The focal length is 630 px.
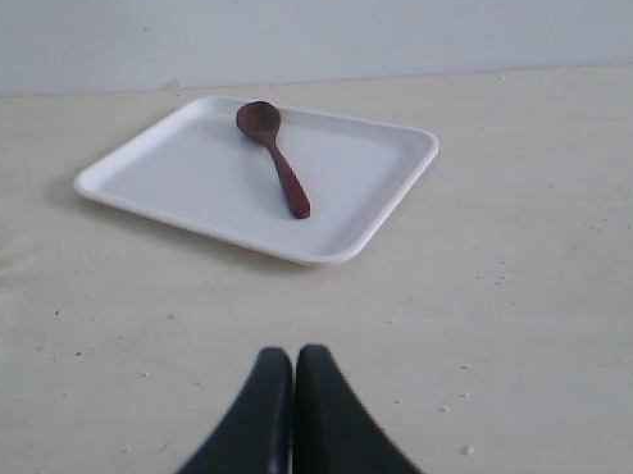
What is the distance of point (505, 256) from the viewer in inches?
16.34

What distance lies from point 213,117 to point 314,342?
0.320 metres

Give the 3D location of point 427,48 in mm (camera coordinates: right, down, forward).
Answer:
(112, -191, 640)

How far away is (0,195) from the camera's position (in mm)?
526

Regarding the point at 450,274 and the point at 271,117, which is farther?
the point at 271,117

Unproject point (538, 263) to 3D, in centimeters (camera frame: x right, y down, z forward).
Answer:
(14.1, 1.7, 40.8)

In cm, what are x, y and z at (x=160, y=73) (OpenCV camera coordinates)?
(-16.7, -17.5, 67.1)

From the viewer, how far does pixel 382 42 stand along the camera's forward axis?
2.097 ft

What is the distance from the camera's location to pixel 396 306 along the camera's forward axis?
0.386 meters

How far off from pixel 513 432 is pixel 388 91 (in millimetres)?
405

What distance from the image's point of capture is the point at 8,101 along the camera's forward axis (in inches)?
27.09

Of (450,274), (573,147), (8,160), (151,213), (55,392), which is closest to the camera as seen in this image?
(55,392)

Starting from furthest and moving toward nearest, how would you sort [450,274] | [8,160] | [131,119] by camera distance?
[131,119] → [8,160] → [450,274]

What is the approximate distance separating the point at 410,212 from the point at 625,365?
176 mm

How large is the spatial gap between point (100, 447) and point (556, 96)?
0.493 metres

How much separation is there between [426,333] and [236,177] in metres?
0.225

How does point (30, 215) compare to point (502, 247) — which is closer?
point (502, 247)

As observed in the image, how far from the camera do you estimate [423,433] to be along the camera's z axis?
0.314 m

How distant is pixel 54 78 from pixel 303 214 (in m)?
0.385

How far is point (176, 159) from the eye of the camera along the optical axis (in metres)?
0.550

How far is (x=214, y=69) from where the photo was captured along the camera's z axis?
2.182 feet

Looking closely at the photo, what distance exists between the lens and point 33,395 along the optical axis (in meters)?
0.351

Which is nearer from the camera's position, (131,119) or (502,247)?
(502,247)
